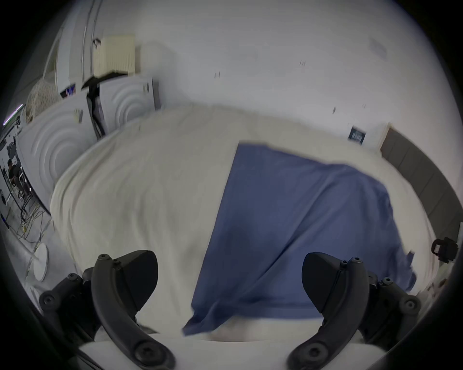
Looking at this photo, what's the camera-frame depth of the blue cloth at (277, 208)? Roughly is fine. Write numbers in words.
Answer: twenty-seven centimetres
